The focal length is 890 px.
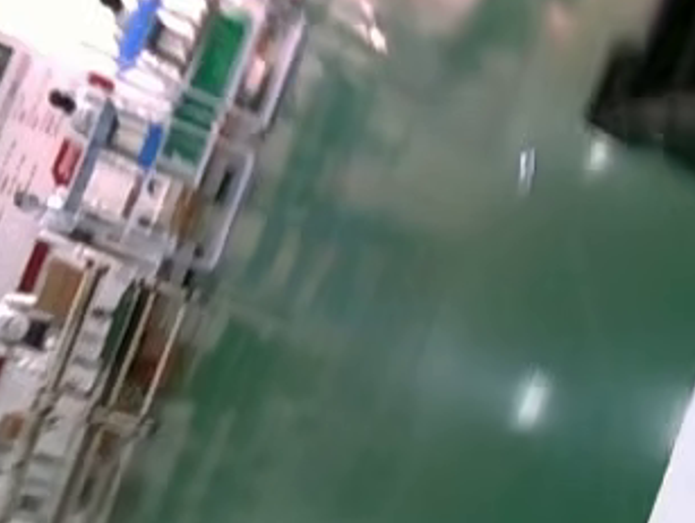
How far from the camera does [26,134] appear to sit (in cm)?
730.8

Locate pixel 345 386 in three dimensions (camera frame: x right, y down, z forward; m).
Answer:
(-0.003, 0.526, 3.715)

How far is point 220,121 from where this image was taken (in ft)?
22.071

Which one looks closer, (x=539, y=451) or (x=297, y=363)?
(x=539, y=451)

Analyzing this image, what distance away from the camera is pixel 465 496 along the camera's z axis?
254.6 cm

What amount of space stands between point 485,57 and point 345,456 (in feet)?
5.594

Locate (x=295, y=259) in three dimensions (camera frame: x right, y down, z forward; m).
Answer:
(-0.282, -0.001, 5.141)

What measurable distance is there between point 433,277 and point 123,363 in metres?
3.863

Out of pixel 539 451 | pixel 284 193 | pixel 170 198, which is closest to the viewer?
pixel 539 451

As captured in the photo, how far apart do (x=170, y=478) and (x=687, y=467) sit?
18.081 ft

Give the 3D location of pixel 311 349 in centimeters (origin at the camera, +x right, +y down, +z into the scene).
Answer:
(-16.4, 43.0, 428.3)

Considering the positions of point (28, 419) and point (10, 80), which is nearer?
point (28, 419)

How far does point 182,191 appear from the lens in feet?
22.350

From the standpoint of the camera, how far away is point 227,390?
5417 millimetres

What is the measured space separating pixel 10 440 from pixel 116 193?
1.912 metres

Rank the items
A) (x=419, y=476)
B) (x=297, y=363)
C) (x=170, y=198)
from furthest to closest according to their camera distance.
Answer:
(x=170, y=198) → (x=297, y=363) → (x=419, y=476)

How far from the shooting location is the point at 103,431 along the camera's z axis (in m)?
6.517

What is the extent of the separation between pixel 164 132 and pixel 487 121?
381.6 centimetres

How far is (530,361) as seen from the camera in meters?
2.502

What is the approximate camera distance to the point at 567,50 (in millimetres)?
3030

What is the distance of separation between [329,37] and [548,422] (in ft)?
15.017

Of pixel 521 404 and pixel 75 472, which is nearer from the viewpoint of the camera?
pixel 521 404

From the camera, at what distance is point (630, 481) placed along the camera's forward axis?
1.943 metres
